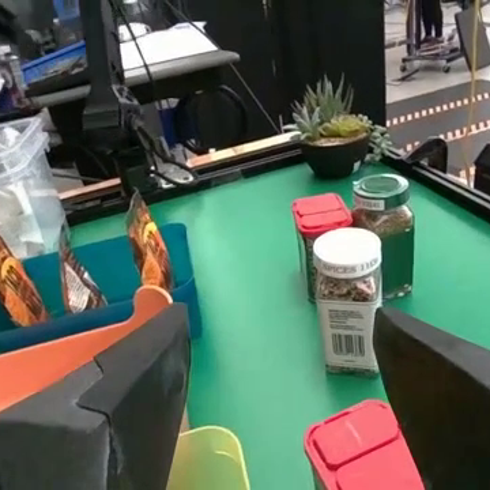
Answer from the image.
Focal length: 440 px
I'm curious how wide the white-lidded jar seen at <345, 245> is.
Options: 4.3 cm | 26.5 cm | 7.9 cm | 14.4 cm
4.3 cm
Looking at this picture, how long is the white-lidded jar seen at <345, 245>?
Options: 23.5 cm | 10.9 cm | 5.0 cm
10.9 cm
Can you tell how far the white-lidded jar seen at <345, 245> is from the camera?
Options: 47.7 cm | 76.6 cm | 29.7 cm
29.7 cm
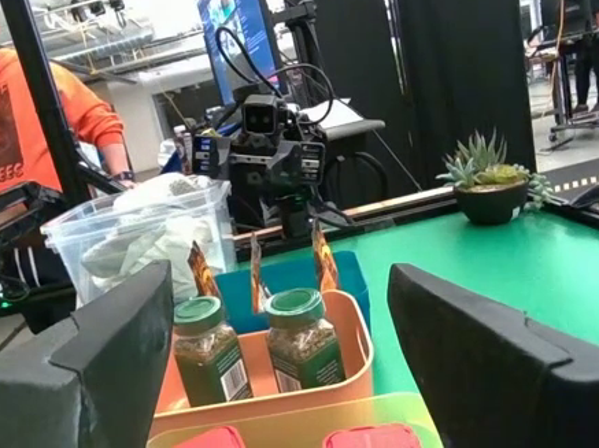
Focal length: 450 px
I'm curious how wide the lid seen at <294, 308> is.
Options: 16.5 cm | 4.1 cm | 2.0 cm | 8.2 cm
4.1 cm
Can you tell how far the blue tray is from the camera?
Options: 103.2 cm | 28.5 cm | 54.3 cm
54.3 cm
